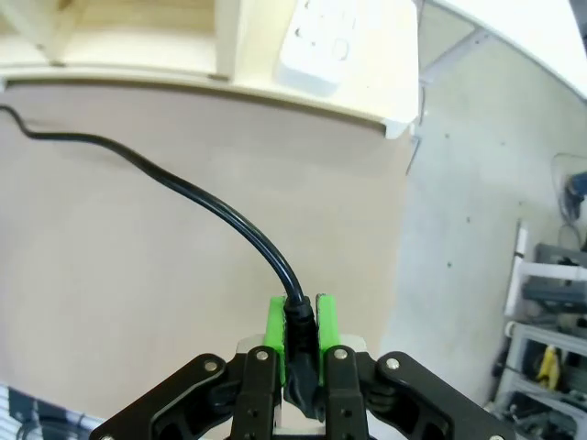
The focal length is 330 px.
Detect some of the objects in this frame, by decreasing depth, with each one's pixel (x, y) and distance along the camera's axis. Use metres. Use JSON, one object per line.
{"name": "yellow tool", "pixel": [548, 375], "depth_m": 1.271}
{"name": "wooden shelf", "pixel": [381, 82], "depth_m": 0.347}
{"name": "white power strip", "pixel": [315, 53], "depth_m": 0.292}
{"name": "wooden shelf", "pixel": [155, 35], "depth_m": 0.280}

